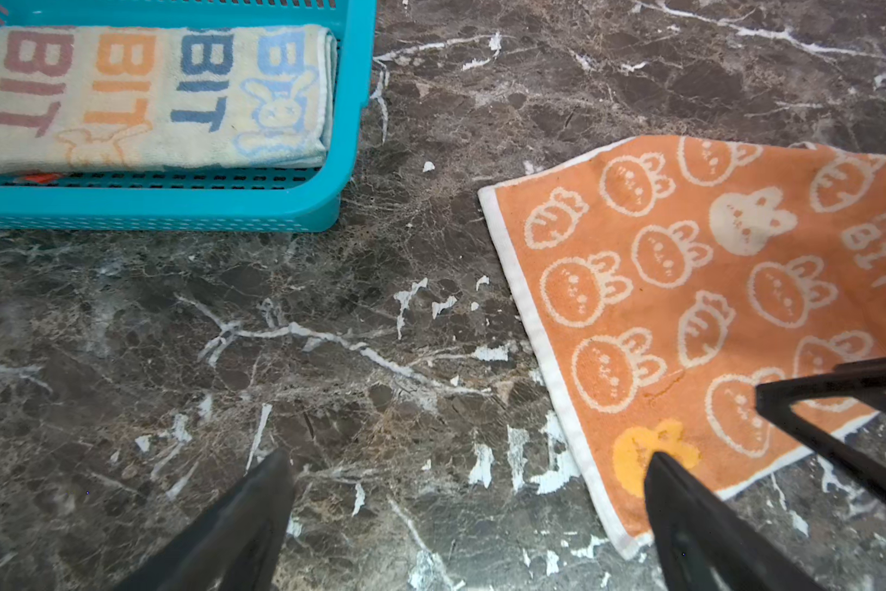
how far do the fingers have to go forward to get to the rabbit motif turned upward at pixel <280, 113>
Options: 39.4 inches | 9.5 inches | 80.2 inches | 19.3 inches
9.5 inches
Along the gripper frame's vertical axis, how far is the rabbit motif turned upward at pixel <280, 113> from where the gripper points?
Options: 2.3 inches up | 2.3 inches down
2.3 inches up
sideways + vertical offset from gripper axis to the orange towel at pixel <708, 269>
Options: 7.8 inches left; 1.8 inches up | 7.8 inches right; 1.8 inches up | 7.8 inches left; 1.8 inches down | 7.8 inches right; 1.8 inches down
7.8 inches right; 1.8 inches down
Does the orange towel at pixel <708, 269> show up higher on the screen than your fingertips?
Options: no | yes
yes
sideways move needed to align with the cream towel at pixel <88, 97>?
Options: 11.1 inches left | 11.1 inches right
11.1 inches left
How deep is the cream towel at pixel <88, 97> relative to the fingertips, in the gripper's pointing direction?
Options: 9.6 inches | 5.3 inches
9.6 inches
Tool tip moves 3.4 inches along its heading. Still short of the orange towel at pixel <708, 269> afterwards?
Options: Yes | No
Yes
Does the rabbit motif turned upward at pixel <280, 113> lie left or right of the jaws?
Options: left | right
left
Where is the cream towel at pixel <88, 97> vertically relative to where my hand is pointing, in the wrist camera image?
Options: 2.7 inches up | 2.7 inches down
2.7 inches up
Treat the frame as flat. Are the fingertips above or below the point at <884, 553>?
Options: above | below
above
